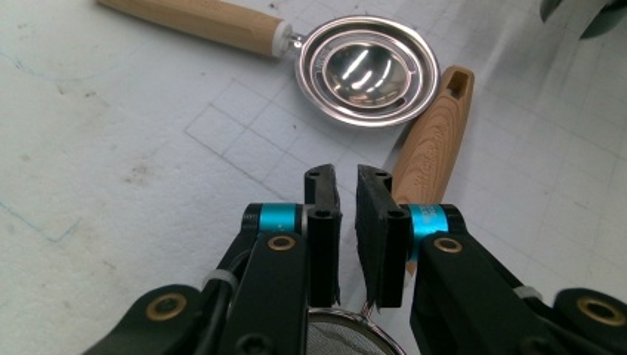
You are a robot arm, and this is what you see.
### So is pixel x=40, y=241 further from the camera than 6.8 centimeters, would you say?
Yep

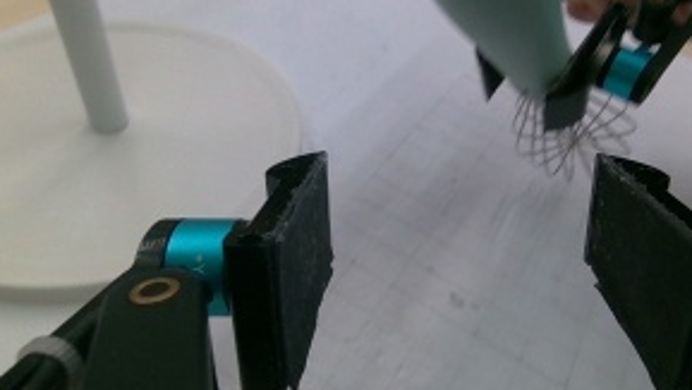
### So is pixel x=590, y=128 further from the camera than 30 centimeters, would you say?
Yep

